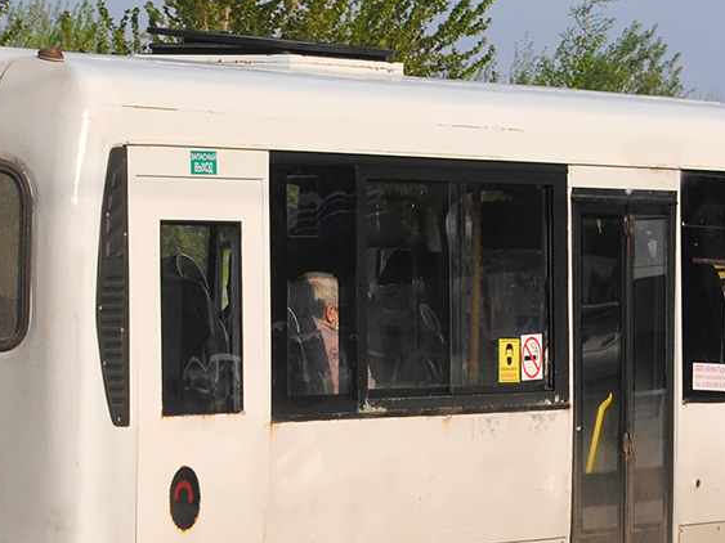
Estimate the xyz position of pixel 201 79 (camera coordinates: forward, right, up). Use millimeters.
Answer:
(6977, -566, 677)

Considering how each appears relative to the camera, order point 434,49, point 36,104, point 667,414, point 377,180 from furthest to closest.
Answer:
point 434,49
point 667,414
point 377,180
point 36,104

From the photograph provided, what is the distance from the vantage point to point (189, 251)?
6.76 m

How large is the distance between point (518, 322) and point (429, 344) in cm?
59

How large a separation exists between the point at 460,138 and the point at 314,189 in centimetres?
87

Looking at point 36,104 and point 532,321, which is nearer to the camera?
point 36,104

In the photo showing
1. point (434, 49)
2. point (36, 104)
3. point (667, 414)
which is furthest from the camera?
point (434, 49)

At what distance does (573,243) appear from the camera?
849 cm

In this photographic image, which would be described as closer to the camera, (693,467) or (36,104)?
(36,104)

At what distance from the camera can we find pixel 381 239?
757 cm

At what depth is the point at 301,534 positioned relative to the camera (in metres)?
7.01

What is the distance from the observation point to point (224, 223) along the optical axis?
691cm

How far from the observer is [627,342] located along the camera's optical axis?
28.9 ft

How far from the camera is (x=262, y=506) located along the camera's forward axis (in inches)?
269

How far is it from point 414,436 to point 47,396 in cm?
182

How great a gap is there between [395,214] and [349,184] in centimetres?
28

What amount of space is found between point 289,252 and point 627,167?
221cm

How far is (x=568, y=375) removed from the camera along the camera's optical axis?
331 inches

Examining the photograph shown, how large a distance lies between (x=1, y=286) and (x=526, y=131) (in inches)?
107

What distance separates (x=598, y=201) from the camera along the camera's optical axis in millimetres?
8652

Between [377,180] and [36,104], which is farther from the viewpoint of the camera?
[377,180]

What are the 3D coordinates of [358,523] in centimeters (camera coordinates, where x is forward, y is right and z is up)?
(727, -1, -92)

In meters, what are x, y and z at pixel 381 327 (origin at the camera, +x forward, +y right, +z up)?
(7.56, 0.07, -0.21)
